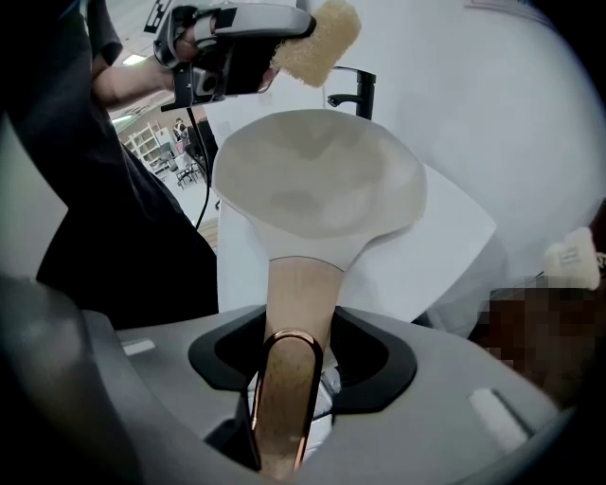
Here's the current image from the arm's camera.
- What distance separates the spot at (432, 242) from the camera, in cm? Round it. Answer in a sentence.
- That's 12 cm.
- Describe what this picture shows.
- A gripper holds a pale pan-like utensil by its handle over a white surface, while a second hand-held device above it holds a yellowish block and a person in dark clothes stands at the left.
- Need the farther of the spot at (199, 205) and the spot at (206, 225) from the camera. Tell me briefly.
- Probably the spot at (199, 205).
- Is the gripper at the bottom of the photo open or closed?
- It is closed around something it is holding.
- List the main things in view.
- Pan, sponge, black faucet, two grippers, person, white surface
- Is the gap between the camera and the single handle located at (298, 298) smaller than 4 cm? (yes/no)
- no
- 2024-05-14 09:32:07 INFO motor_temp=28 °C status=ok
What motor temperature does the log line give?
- The log line gives a motor temperature of 28 °C.
